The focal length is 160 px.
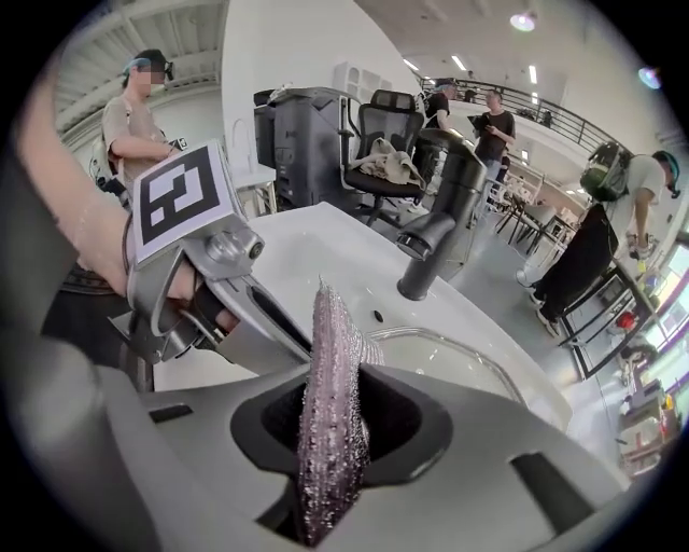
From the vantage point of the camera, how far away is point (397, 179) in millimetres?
956

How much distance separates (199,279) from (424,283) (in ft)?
0.740

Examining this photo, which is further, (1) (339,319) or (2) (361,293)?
(2) (361,293)

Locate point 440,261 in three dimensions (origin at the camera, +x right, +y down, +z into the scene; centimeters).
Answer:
(11.2, -2.2, 17.7)

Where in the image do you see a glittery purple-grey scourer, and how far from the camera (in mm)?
[324,357], 72 mm

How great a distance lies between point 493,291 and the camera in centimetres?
97.4

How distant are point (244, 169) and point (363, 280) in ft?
3.912

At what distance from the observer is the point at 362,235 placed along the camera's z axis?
325 mm

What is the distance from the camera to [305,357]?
0.338 ft

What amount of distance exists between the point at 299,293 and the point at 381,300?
11.4 centimetres

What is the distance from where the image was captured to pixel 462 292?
3.097ft

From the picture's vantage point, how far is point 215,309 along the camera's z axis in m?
0.078

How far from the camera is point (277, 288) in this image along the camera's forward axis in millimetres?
224

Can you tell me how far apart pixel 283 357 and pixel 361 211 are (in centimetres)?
139.3

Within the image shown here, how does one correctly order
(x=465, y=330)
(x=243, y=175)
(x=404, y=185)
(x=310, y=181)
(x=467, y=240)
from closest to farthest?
1. (x=465, y=330)
2. (x=243, y=175)
3. (x=404, y=185)
4. (x=310, y=181)
5. (x=467, y=240)

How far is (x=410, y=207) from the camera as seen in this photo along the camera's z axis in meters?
1.867

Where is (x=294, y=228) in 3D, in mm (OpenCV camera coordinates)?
(-116, -115, 341)

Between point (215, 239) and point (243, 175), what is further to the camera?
point (243, 175)
